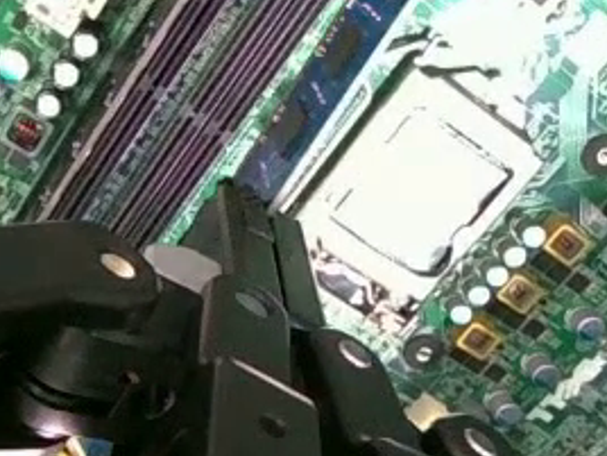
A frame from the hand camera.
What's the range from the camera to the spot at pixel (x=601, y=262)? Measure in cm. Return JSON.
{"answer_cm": 27}
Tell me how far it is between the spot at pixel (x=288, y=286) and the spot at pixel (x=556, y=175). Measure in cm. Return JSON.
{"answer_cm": 14}
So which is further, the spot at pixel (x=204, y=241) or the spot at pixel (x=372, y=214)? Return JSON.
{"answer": "spot at pixel (x=372, y=214)"}
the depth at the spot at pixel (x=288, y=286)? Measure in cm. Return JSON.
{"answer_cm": 14}
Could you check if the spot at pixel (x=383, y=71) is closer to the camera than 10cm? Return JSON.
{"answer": false}
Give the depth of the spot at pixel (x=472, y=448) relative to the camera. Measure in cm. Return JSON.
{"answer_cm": 12}
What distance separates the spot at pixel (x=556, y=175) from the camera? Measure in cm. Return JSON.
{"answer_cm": 26}
